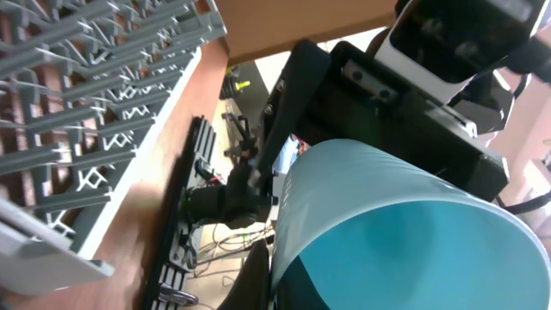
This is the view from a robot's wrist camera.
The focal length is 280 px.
What distance is the surface at <108, 33> from the camera at? Reply in plain English. -> Close to 373 mm.
Is the surface at <156, 295> farther from the camera than the surface at <461, 50>, or is it the other way around? Reply in plain English. -> I'd go with the surface at <156, 295>.
Which one is deeper in the image, the surface at <426, 75> or the surface at <113, 23>? Reply in plain English. -> The surface at <113, 23> is further away.
The surface at <241, 281> and the surface at <120, 226>: which of them is farther from the lens? Reply in plain English. -> The surface at <120, 226>.
What is the Euclidean distance between the surface at <156, 295> and the surface at <108, 33>? Reply in plain English. -> My estimate is 358 mm.
Measure the straight-line distance from the surface at <241, 281> to the surface at <113, 23>. Reply in plain English. -> Around 422 mm.
